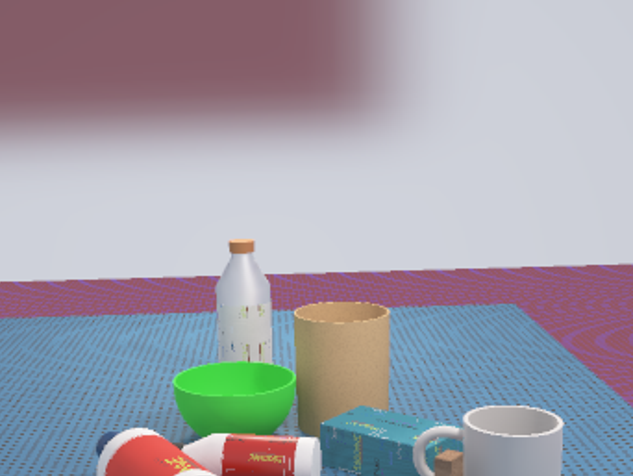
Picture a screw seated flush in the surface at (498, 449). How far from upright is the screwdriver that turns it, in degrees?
approximately 90°
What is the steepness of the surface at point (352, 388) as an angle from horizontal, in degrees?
approximately 89°
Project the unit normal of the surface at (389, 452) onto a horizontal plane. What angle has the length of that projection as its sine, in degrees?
approximately 90°
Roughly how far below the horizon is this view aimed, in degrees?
approximately 9°
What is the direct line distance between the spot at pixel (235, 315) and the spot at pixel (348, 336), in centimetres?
approximately 20.3 centimeters
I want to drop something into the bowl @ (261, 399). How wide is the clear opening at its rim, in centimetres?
approximately 12.1 centimeters
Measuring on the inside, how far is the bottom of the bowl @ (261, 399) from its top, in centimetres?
approximately 6.0 centimeters
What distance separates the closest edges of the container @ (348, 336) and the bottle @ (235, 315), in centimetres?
approximately 9.9 centimeters
